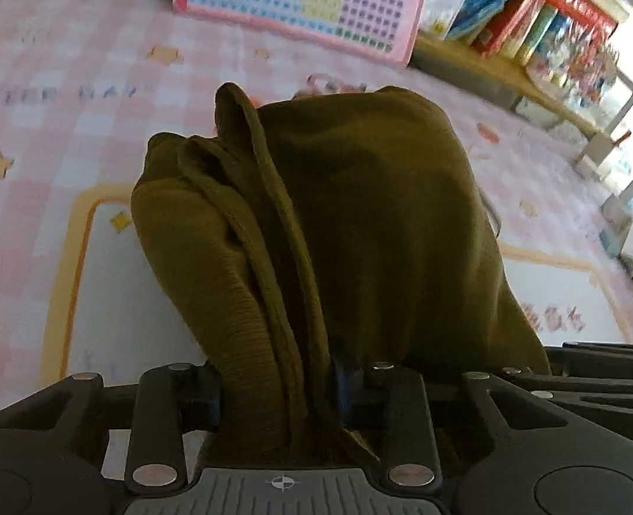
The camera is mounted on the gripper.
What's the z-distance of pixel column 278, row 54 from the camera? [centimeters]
43.5 cm

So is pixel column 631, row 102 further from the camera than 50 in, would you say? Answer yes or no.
No

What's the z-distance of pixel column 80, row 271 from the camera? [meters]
0.205 m

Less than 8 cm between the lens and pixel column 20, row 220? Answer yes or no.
No

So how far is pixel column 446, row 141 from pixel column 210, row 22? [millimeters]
362 mm

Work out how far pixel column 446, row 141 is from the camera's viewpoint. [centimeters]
19.4 cm

